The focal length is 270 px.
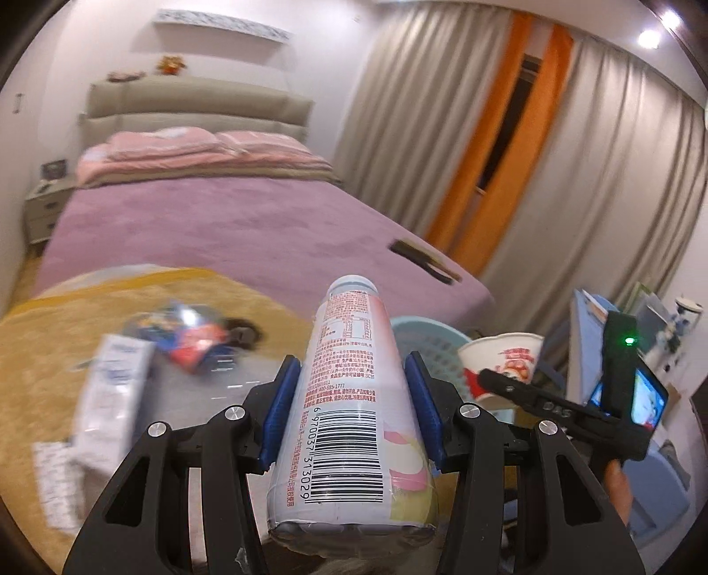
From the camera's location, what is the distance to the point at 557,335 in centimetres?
146.1

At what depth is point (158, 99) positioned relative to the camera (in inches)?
44.13

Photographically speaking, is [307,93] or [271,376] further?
[307,93]

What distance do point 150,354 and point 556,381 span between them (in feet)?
7.06

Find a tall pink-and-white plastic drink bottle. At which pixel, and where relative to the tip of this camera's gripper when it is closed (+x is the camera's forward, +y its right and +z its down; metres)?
(350, 398), offset (-0.048, -0.001, -0.001)

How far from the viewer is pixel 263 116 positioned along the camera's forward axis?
179.7 centimetres

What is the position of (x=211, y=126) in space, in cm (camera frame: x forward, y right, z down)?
(150.7, -103.8, -120.8)

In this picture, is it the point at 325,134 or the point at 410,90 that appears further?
the point at 325,134

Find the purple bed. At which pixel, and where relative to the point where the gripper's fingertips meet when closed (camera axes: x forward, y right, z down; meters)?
[230, 230], offset (0.743, -0.436, -0.255)

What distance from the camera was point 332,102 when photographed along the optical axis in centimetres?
224.7

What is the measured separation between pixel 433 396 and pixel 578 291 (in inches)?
71.41

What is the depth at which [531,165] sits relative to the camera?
4.568ft

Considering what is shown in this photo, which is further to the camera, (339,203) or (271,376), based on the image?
(339,203)

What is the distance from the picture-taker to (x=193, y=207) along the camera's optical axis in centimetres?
92.7

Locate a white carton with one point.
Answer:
[111,389]

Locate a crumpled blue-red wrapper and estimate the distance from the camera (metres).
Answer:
(195, 336), 0.243 metres

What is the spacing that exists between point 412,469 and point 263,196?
54.34 inches

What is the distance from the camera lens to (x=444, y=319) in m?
0.92

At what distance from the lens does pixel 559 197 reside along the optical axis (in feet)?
4.26

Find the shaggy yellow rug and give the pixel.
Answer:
(53, 319)

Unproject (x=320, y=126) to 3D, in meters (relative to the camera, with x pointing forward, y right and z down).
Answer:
(2.347, -0.342, -1.667)

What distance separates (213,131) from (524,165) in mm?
2182
